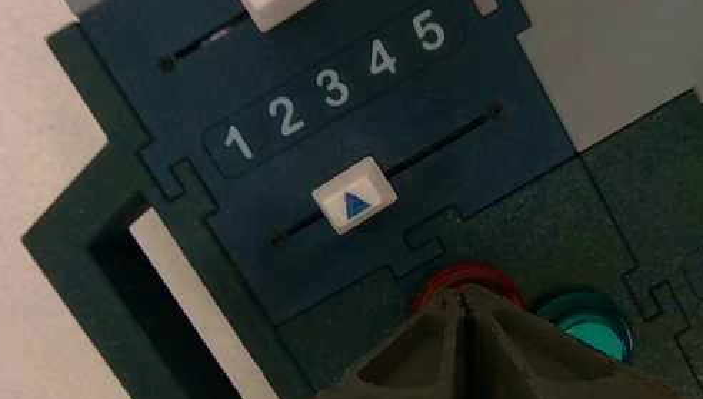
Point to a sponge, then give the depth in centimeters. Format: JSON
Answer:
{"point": null, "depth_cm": null}
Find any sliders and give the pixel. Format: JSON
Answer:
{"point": [353, 203]}
